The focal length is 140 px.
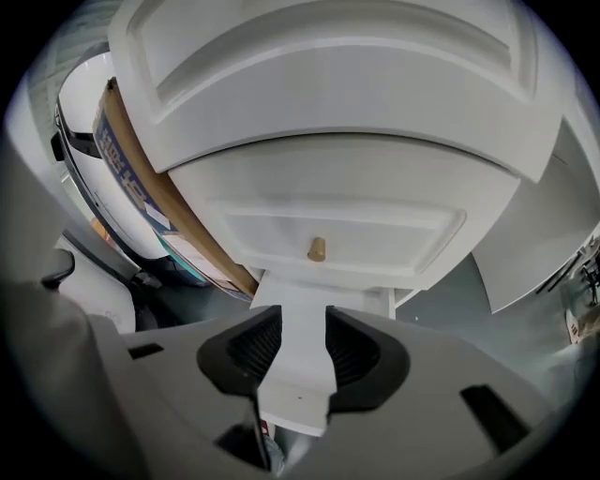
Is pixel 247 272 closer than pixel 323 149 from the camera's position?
No

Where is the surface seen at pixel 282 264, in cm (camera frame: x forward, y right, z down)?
(23.4, -3.4, 4.3)

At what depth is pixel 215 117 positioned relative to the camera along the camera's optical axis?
0.224 feet

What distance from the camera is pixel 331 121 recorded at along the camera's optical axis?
62 millimetres

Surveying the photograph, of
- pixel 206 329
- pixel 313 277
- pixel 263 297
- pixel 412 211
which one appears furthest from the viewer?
pixel 263 297

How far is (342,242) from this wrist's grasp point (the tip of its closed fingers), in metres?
0.09

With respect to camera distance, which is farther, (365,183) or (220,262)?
(220,262)

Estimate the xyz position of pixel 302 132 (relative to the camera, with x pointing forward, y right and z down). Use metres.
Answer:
(0.071, 0.000, -0.062)

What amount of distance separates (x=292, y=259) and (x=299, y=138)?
0.16 meters

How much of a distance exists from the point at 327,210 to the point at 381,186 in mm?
50

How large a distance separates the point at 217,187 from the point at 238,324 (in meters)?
0.14

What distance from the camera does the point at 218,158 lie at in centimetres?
10.7

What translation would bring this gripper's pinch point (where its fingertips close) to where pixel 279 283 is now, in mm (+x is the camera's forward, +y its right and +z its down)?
(245, -52, 61)

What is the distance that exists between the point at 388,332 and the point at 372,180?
0.10 meters

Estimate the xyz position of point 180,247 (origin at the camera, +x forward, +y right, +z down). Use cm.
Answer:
(25.3, -26.7, 1.7)

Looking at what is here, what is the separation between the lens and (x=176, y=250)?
0.917ft

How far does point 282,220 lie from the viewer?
153 millimetres

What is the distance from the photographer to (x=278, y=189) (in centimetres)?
12.3

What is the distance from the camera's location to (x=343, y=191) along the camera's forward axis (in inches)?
4.31

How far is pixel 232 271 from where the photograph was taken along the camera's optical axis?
1.005 feet

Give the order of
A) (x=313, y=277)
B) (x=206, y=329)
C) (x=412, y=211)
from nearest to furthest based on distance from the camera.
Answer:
(x=206, y=329)
(x=412, y=211)
(x=313, y=277)

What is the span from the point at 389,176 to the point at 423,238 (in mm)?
83

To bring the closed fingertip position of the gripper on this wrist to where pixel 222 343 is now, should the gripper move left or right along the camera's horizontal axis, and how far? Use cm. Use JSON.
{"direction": "left", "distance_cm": 3.1}

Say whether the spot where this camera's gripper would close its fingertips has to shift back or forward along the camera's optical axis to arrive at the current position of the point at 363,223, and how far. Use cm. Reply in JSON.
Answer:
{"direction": "forward", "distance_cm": 2.2}

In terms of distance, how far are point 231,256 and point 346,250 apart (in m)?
0.22

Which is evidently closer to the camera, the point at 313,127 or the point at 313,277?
the point at 313,127

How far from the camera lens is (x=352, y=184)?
0.10m
